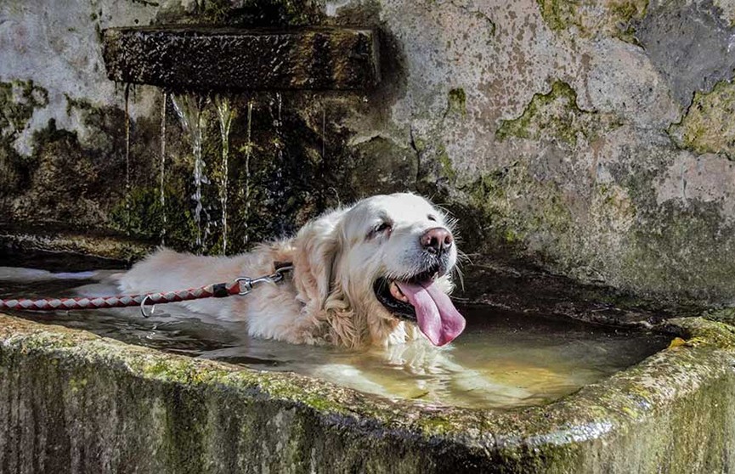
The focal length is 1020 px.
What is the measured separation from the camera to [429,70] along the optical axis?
537 centimetres

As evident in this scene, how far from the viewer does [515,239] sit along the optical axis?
5316 millimetres

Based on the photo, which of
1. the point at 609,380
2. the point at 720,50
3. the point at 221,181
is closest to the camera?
the point at 609,380

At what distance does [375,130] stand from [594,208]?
1.26m

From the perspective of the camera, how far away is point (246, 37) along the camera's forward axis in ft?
17.1

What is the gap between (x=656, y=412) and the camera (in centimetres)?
321

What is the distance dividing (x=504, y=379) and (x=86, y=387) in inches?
60.1

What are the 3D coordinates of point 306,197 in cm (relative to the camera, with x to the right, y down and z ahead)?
(-35, -22, 574)

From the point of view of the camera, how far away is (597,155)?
5.05m

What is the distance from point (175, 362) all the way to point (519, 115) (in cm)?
255

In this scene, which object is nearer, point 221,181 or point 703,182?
point 703,182

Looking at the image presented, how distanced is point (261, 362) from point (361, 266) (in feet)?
2.16

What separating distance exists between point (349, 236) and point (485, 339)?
768 mm

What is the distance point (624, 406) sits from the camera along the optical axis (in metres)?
3.11

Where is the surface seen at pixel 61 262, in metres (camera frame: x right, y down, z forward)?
(-1.80, 0.15, 5.98)

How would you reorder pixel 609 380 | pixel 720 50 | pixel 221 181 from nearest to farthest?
pixel 609 380 < pixel 720 50 < pixel 221 181

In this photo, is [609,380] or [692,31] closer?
[609,380]

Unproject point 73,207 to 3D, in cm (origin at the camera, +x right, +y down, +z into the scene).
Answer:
(-181, -18, 626)

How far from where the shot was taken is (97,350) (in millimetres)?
3477

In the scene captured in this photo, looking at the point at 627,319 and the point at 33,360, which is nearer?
the point at 33,360

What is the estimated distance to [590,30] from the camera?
5.00m

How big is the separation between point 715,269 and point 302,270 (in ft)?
6.44

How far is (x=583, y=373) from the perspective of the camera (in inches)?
156
